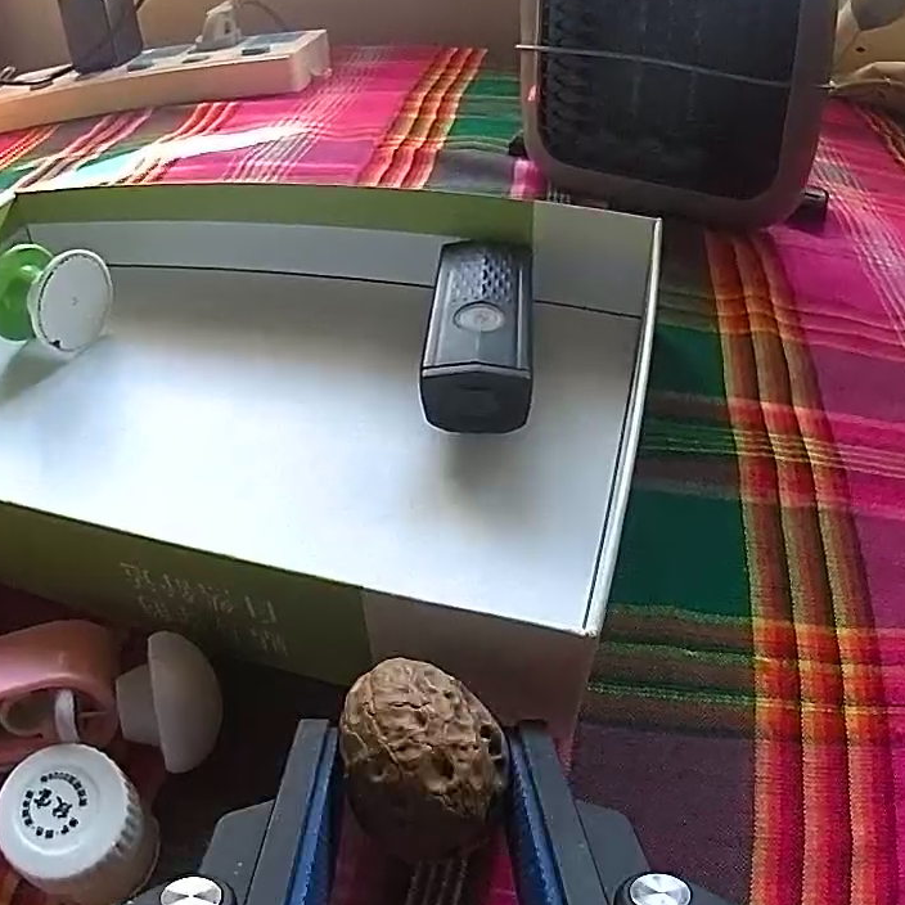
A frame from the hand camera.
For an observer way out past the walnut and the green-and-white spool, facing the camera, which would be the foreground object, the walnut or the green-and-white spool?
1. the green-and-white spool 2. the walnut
1.
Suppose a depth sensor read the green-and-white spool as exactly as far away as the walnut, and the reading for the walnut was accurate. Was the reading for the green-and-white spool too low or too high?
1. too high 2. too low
2.
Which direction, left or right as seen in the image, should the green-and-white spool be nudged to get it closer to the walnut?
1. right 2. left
1.
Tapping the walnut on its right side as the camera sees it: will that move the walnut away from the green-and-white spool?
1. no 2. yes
1.
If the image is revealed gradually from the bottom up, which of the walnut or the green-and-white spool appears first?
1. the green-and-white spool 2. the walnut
2.
